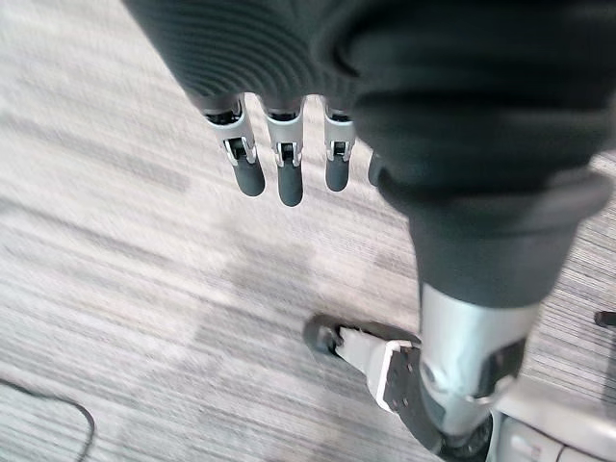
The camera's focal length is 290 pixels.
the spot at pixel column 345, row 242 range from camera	19 inches.
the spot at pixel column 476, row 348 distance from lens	3 inches.
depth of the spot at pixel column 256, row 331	18 inches.
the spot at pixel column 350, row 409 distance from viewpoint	18 inches.
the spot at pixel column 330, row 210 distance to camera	19 inches.
